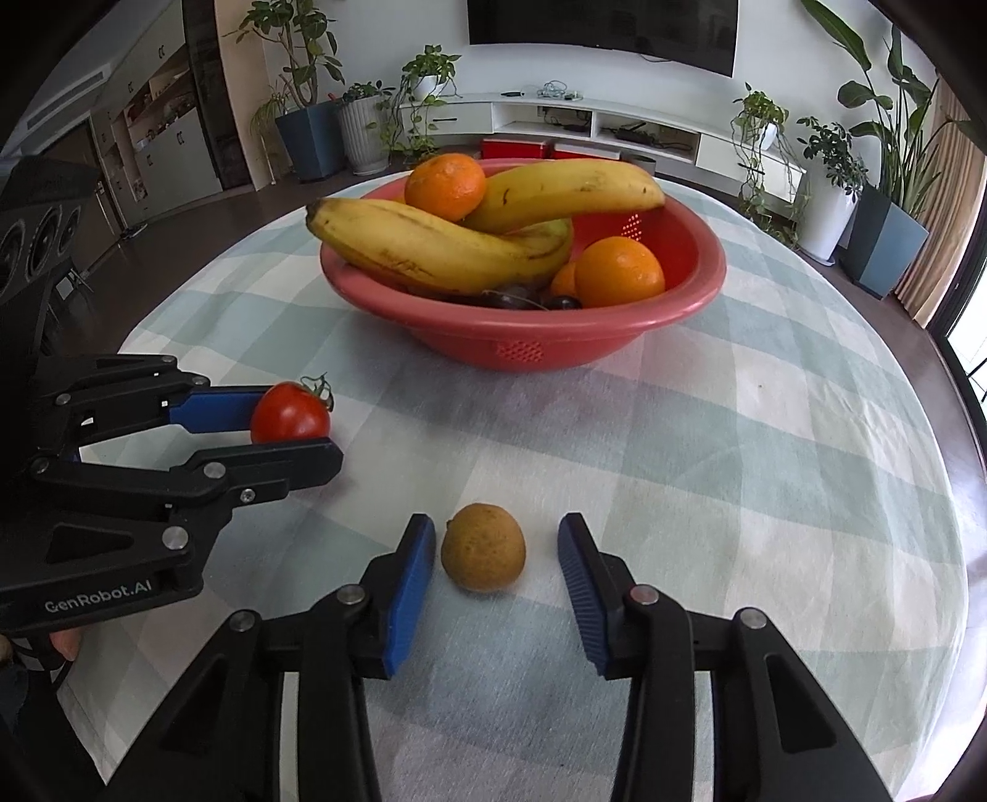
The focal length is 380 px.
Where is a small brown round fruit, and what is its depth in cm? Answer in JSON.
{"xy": [483, 546], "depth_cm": 10.2}
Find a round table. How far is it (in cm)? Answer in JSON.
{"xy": [802, 494], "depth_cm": 12.6}
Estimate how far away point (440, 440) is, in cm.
14.9
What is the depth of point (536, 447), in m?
0.145
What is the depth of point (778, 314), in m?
0.199
